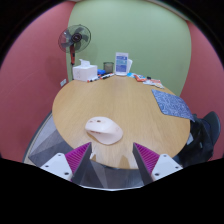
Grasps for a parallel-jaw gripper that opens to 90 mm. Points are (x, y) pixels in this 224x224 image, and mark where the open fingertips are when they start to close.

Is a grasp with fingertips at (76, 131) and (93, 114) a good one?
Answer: No

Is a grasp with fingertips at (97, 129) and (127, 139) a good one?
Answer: No

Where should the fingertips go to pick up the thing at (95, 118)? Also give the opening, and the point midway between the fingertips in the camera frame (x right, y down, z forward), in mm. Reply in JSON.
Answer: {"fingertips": [[101, 145], [120, 125]], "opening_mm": 88, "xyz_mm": [0, 65, 243]}

